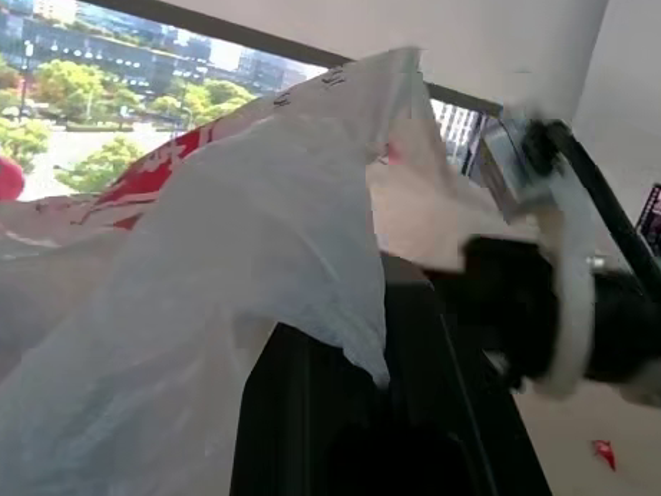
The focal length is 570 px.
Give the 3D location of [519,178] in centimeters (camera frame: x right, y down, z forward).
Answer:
(6.0, -2.2, 18.5)

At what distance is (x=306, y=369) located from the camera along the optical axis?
0.07m

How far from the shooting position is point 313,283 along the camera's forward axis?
0.07 m

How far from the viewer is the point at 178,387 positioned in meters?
0.09

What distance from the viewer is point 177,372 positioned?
91 mm

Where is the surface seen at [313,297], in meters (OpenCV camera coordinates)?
(-0.002, 0.006, 0.072)

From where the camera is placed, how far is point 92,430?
3.79 inches

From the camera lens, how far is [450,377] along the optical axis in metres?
0.06

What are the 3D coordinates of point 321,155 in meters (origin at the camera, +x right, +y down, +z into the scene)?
(-0.002, -0.016, 0.100)

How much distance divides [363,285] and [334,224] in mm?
12

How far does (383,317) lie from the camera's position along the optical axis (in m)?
0.07

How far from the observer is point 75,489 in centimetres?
9.8

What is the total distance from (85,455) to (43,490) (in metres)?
0.01

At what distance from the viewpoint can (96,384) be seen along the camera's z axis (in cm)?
9.4
